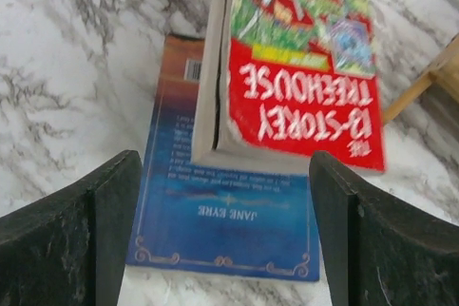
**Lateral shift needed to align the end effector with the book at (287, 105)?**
Right: 1.2 inches

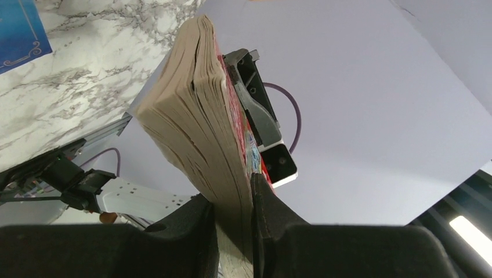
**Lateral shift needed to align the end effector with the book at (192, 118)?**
Left: 0.4 inches

